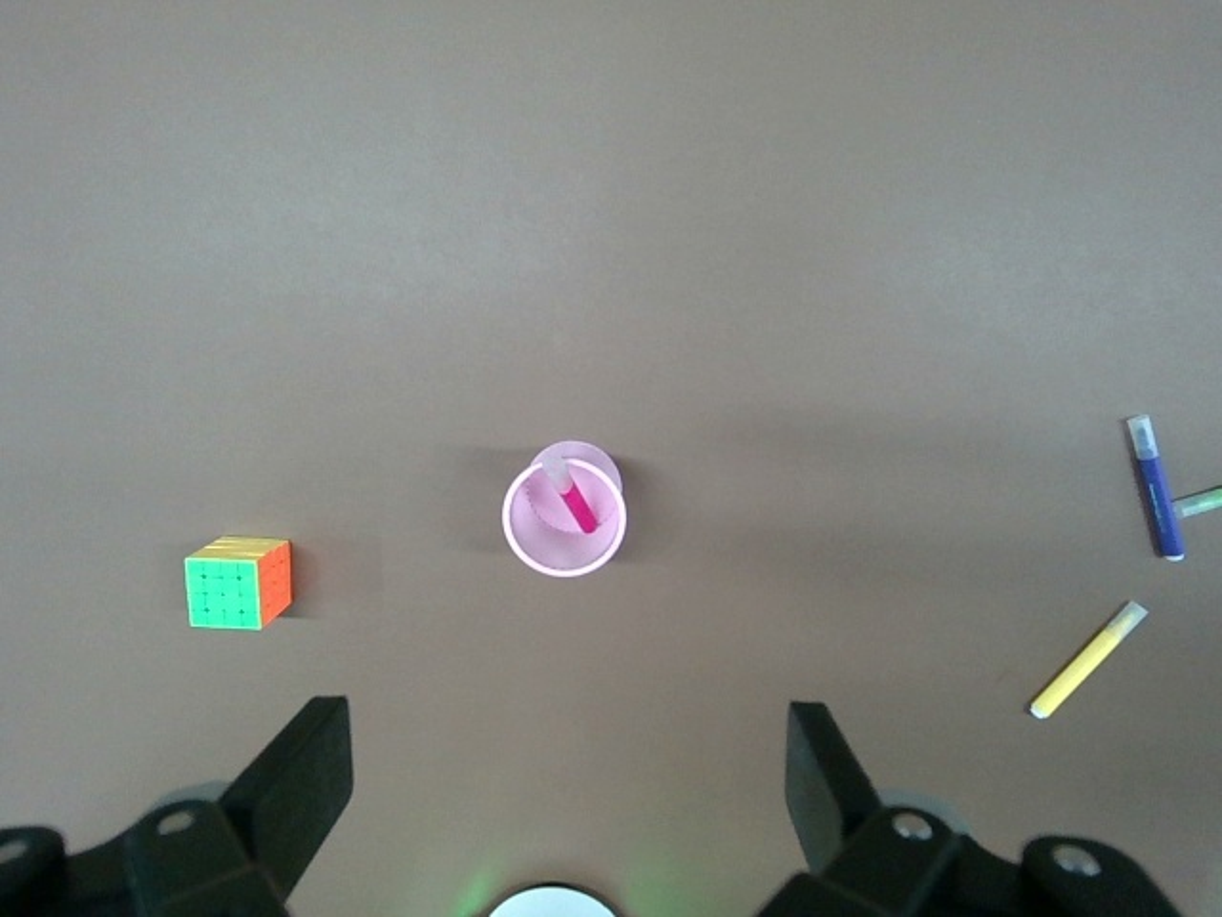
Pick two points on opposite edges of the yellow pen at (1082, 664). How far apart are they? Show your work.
Actual size: about 13.3 cm
Opposite edges: (1034, 715), (1140, 605)
Size in the image = sqrt((1140 - 1034)^2 + (715 - 605)^2) = 153 px
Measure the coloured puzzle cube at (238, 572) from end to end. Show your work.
Actual size: about 7.8 cm
Opposite edges: (238, 537), (238, 627)
Size in the image = 627 - 537 = 90 px
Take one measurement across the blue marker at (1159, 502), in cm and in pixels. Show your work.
Actual size: about 12.8 cm
Opposite edges: (1137, 418), (1175, 560)
Size in the image = sqrt((1175 - 1137)^2 + (560 - 418)^2) = 147 px
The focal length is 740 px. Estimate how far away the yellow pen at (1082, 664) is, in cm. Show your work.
Depth = focal length * actual size / size in the image = 740 * 13.3 / 153 = 64.3 cm
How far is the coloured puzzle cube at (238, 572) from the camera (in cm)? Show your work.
Depth = focal length * actual size / size in the image = 740 * 7.8 / 90 = 64.1 cm
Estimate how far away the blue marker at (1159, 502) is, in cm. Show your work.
Depth = focal length * actual size / size in the image = 740 * 12.8 / 147 = 64.4 cm
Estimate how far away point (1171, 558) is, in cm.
62.6
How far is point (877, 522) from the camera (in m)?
0.636
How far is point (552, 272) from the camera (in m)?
0.601
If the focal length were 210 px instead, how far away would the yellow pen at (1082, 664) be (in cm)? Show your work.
Depth = focal length * actual size / size in the image = 210 * 13.3 / 153 = 18.3 cm
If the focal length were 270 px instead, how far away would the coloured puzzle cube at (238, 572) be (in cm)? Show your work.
Depth = focal length * actual size / size in the image = 270 * 7.8 / 90 = 23.4 cm
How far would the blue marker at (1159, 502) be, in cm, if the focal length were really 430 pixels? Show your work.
Depth = focal length * actual size / size in the image = 430 * 12.8 / 147 = 37.4 cm
